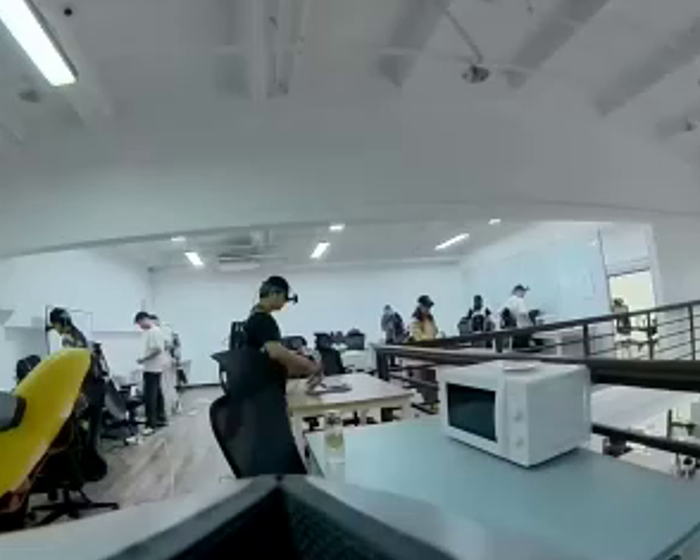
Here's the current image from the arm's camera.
I want to know how far the spot at pixel (53, 220) is from the camera. Roughly is fine.
8 ft
Checking: how far is the spot at pixel (570, 241) from my camera right now? Roughly is fine.
19 ft
Which is nearer to the camera, would you say: the spot at pixel (308, 201) or the corn cob at (25, 427)?
the corn cob at (25, 427)
Please tell me whether the spot at pixel (446, 117) or the spot at pixel (139, 227) is farther from the camera.
the spot at pixel (446, 117)
How much is the distance from the corn cob at (25, 427) to the spot at pixel (139, 227)? Roughly is fine.
10 ft
Give the depth of the spot at pixel (555, 523) relative to the camera. Roughly is fine.
2 ft
Camera distance of the spot at pixel (234, 5)? Roughly is fine.
7 ft
Estimate the distance that separates the spot at pixel (53, 220) and the spot at pixel (570, 241). Roughly is fine.
23 ft
